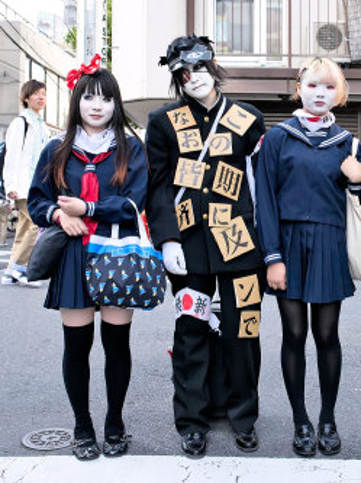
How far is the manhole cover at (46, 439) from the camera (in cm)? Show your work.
Edges: (21, 439), (72, 439)
True span: about 26.4 cm
Span in the image = 72 - 21 = 51 px
Focal length: about 690 px
Depth = focal length * true span / span in the image = 690 * 26.4 / 51 = 357.2 cm
